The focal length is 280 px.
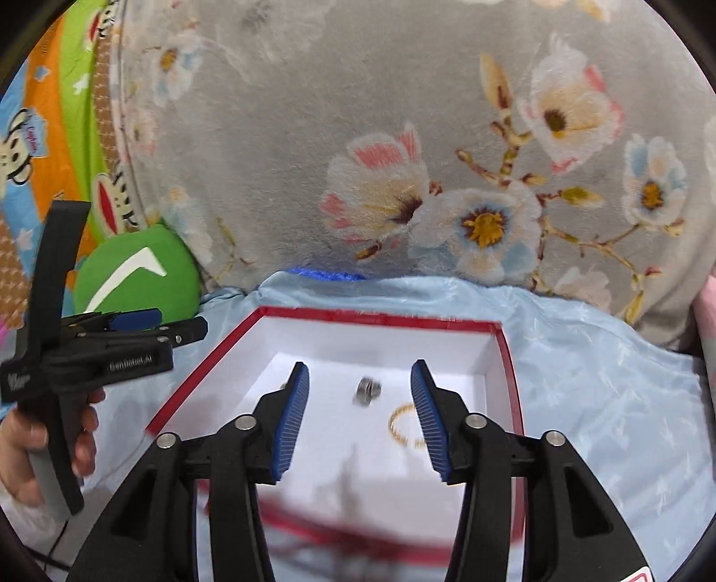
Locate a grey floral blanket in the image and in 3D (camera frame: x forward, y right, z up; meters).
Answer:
(403, 134), at (0.319, 0.058, 0.220)

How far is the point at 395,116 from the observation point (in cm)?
30.4

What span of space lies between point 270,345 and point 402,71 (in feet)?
1.414

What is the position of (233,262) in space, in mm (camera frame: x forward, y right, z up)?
(557, -275, 83)

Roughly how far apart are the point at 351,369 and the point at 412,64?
16.55 inches

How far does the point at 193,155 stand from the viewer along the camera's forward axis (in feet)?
1.323

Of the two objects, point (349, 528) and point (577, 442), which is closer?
point (349, 528)

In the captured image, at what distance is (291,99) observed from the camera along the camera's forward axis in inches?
12.41

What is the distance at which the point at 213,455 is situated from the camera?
0.197 ft

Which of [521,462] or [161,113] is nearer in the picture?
[521,462]

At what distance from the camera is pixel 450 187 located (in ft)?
1.159

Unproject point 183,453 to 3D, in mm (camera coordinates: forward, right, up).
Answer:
(63, -54, -47)

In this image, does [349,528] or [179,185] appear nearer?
[349,528]

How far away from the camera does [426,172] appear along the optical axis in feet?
1.143

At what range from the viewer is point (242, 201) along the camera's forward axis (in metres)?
0.453

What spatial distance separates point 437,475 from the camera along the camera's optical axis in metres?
0.230

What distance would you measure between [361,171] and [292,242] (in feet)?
0.634

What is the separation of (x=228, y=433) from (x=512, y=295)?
1.442 ft
